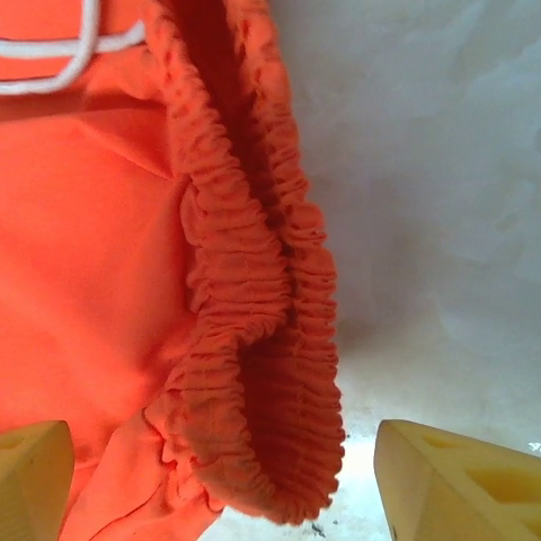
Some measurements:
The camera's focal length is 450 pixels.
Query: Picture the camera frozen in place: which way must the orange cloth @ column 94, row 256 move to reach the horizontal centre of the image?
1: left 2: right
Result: 2
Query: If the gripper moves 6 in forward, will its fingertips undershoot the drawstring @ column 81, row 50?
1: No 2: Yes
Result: 1
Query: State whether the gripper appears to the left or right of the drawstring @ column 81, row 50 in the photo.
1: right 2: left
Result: 1
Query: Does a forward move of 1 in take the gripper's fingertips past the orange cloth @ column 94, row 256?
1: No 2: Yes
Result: 1
